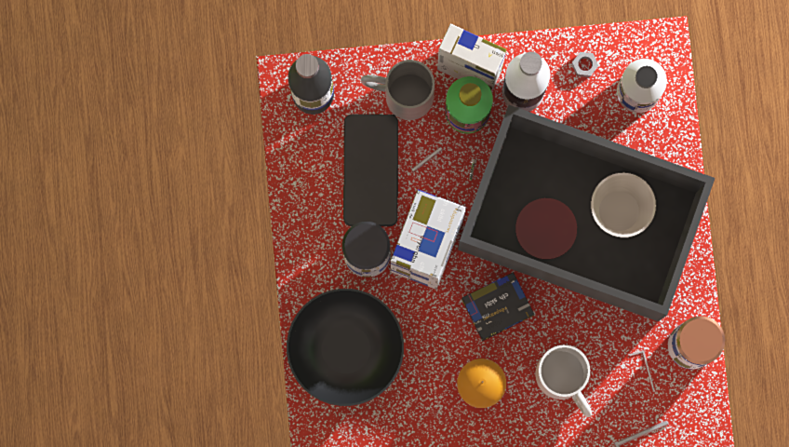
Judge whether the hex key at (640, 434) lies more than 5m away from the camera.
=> No
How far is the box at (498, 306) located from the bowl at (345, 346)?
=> 0.22m
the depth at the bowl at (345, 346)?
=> 3.55m
